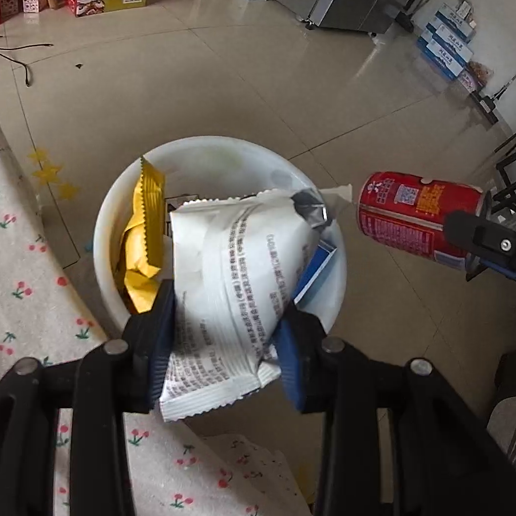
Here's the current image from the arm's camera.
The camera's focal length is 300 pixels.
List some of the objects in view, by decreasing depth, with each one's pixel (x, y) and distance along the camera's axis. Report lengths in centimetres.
blue and white box: [451, 67]; 186.3 cm
white trash bin: [206, 167]; 26.4 cm
yellow wrapper: [142, 242]; 17.3 cm

